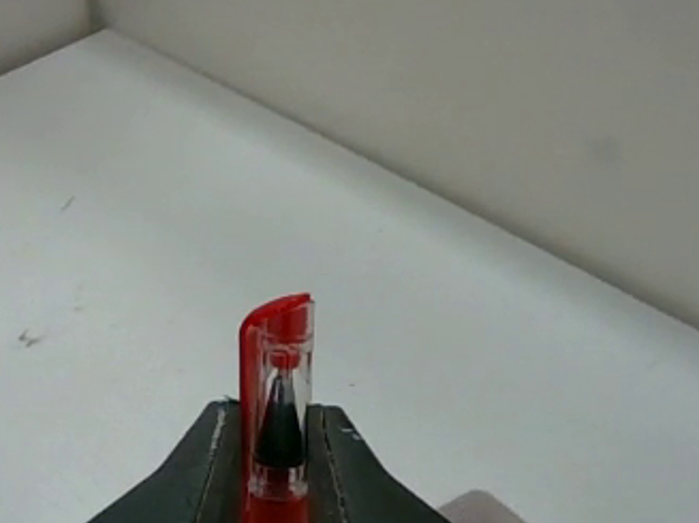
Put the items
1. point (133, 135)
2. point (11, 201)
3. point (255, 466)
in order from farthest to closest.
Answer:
1. point (133, 135)
2. point (11, 201)
3. point (255, 466)

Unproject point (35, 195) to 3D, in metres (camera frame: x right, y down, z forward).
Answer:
(-0.230, -0.049, 0.600)

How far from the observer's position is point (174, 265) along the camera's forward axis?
551mm

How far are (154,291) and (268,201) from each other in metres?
0.12

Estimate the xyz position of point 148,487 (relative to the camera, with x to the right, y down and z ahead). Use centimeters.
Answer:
(-2.4, 2.7, 9.9)

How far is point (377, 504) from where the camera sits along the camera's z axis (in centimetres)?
9.5

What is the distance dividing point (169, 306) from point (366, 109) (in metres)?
0.21

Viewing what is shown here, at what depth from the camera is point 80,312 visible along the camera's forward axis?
513mm

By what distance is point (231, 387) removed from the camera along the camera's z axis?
475 mm

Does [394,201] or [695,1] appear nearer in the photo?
[695,1]

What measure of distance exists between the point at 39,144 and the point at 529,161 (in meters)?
0.37

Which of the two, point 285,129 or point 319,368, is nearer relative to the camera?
point 319,368

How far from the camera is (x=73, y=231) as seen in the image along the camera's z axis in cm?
57.1

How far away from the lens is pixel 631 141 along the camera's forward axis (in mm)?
501

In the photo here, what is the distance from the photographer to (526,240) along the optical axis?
23.20 inches

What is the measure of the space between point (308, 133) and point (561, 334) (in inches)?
10.52

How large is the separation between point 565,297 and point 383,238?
0.12m

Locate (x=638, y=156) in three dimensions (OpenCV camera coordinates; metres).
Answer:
(0.165, -0.060, 0.503)

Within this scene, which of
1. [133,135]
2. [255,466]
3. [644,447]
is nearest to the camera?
[255,466]

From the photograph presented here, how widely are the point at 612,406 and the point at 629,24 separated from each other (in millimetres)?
208

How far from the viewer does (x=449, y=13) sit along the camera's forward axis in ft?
1.76

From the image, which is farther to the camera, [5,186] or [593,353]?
[5,186]

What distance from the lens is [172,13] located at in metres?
0.72
